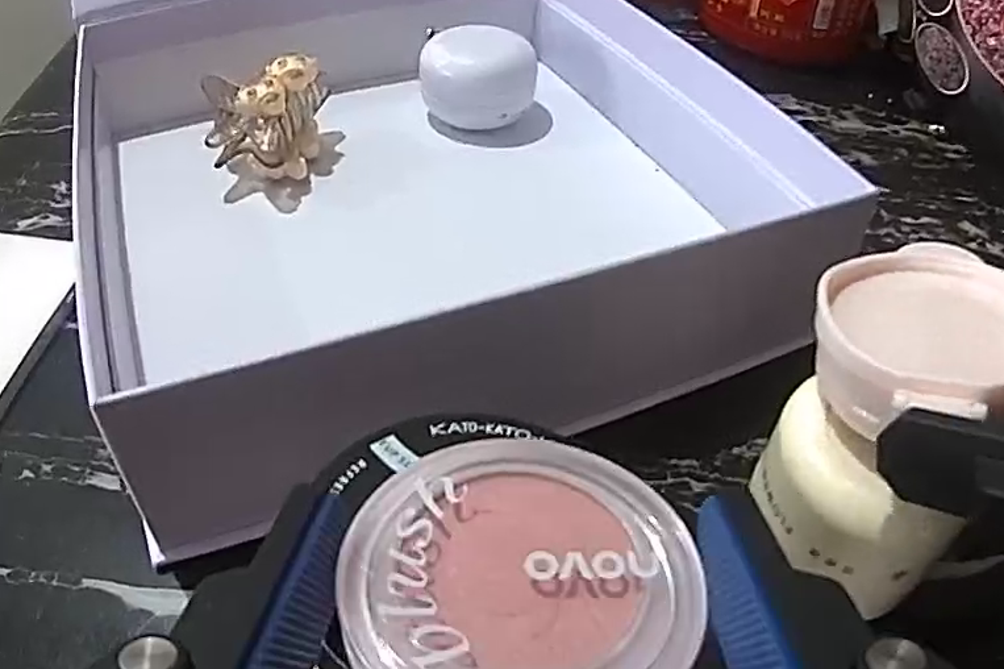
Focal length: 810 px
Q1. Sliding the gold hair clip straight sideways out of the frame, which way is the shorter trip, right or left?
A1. left

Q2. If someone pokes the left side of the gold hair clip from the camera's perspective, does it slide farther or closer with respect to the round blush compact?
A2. closer

